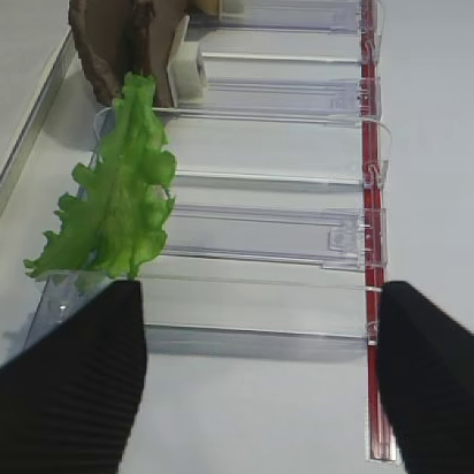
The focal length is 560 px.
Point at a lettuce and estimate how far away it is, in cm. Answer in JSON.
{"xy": [113, 205], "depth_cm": 25.8}
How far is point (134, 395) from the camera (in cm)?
11.3
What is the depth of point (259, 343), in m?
0.29
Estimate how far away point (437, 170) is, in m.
0.36
